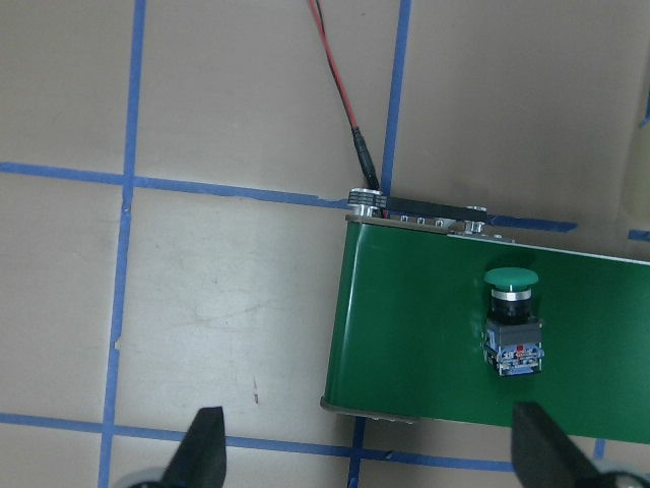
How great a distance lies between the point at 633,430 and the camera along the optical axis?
0.39 m

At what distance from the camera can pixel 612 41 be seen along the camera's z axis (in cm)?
44.0

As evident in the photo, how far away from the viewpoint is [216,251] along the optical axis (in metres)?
0.44

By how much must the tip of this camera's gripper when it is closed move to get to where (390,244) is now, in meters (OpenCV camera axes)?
(0.037, -0.058, 0.212)

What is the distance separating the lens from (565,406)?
1.266ft

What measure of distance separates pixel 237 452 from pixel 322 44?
395 mm

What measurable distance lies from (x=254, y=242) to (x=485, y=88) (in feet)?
0.85

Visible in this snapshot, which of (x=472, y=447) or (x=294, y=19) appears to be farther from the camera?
(x=472, y=447)

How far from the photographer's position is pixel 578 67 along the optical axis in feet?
1.45

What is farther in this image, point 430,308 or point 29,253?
point 29,253

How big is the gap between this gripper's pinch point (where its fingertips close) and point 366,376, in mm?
222

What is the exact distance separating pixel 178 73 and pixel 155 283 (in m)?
0.19

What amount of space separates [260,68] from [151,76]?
0.10 meters

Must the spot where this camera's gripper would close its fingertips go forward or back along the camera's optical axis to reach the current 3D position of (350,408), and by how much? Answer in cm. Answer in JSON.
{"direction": "forward", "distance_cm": 21.8}

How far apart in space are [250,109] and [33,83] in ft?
0.65

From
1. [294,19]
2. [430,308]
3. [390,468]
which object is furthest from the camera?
[390,468]

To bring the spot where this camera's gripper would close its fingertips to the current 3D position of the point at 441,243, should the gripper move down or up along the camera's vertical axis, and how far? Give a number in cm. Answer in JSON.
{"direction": "up", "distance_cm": 5.9}

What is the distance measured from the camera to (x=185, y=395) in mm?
450

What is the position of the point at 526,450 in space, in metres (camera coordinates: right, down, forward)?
(0.057, 0.058, 0.134)

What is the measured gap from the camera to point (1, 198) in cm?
43.4

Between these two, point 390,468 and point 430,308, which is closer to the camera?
point 430,308

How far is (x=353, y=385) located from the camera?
0.38 m

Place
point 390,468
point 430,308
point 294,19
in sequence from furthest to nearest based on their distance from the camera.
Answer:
point 390,468 → point 294,19 → point 430,308

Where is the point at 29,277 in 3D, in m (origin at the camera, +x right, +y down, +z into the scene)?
(-0.278, 0.029, 0.439)

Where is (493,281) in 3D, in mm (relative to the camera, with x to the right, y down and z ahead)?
(129, 28, 369)

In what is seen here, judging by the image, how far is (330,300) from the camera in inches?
17.63

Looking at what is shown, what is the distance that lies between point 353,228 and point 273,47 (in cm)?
19.1
